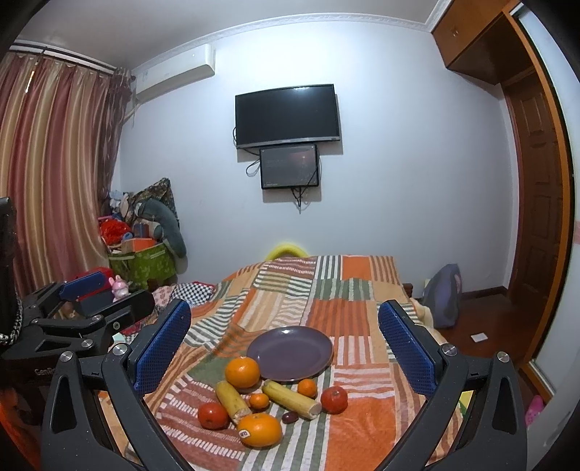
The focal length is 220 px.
Operator: What is the depth value of the spot at <288, 193> (metres)? Reply in plain English.
Robot: The z-distance from the camera to the spot at <288, 193> is 1.56 metres.
Operator: At which pixel can you see any bag, and how far away, in metres?
Robot: <442, 296>, 1.22 metres
Operator: Tell me which of the empty purple plate and the spot at <390, 215> is more distant from the lens. Reply in plain English.
Robot: Of the pair the empty purple plate and the spot at <390, 215>, the one farther out is the spot at <390, 215>.
Operator: At what distance from the camera does the small dark fruit appear (metres)? Reply in plain English.
Robot: From the viewpoint of this photo, the small dark fruit is 0.27 metres away.
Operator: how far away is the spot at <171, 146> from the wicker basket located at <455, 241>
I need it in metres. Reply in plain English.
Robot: I'd need a view that shows the wicker basket, and this one doesn't.
Operator: Estimate the distance between the camera and the spot at <421, 234>. I need it in metres. Reply in plain English.
Robot: In this image, the depth of the spot at <421, 234> is roughly 1.45 metres.
